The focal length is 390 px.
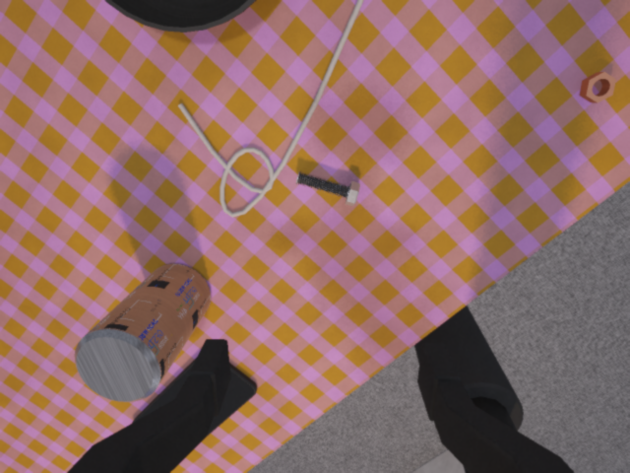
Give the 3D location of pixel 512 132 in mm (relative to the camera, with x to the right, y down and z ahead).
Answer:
(163, -86, 323)

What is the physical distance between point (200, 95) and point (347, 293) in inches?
8.89

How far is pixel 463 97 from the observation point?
12.48 inches

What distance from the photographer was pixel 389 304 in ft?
1.273

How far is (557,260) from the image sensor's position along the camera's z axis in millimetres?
1232

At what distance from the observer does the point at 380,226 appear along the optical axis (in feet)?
1.183

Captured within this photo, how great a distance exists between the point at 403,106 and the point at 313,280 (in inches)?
7.04

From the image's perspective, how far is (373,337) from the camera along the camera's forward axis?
40.3 centimetres

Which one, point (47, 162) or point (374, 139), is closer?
point (374, 139)

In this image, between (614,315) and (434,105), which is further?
(614,315)

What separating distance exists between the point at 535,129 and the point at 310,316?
0.866 feet

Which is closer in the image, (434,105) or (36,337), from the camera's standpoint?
(434,105)

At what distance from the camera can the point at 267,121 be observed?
33.6cm

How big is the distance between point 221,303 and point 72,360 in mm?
199

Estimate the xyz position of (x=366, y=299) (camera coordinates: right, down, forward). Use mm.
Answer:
(51, 62, 388)

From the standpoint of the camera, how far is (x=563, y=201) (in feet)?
1.114

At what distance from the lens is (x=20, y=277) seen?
41.2 cm
